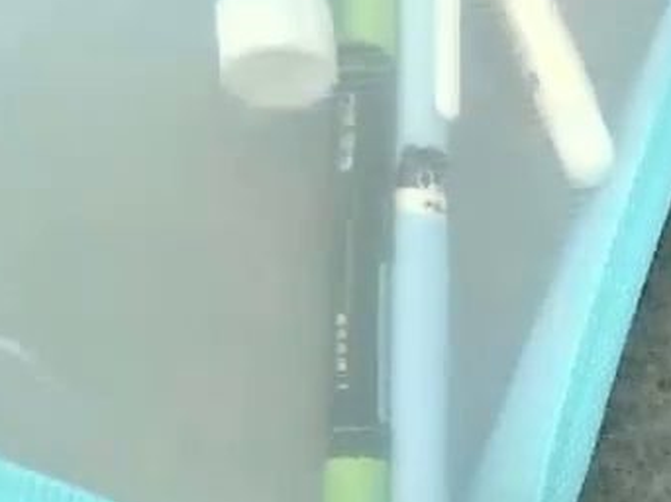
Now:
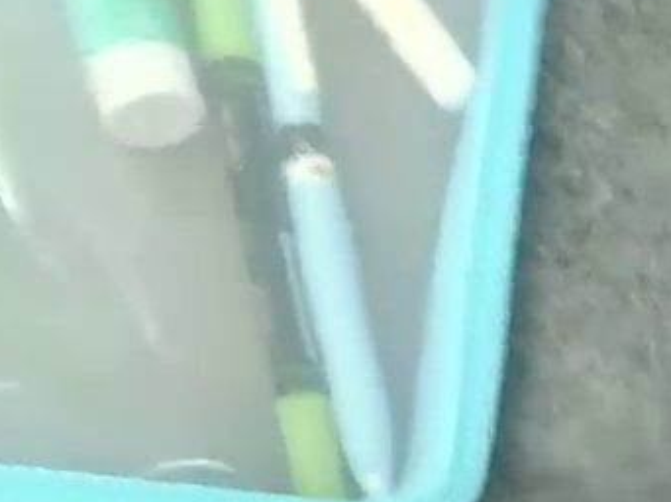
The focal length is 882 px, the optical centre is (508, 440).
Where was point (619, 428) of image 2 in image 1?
out of view
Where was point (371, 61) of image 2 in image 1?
[518, 133]
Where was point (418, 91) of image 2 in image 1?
[560, 174]
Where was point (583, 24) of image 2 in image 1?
out of view
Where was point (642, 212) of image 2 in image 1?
out of view
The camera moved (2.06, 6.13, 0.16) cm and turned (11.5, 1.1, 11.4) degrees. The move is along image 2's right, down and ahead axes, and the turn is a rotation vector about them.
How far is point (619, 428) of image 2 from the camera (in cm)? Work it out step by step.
Match in image 1: out of view, so can't triangulate
Estimated depth ≈ 19.4 cm
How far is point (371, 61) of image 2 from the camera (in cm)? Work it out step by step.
Match in image 1: (518, 133)
Lens distortion: small
Without the rotation = (518, 133) rotated by (-11.5, -1.1, -11.4) degrees = (460, 325)
Parallax in y = 325 − 61 = 264 px
Pixels from centre = 325 − 440 = -115 px
Depth = (focal length × move down − pixels from centre × move ahead) ÷ parallax = (882 × 6.13 − (-115) × 0.16) ÷ 264 = (5406.66 − (-18.4)) ÷ 264 = 5425.06 ÷ 264 = 20.5 cm
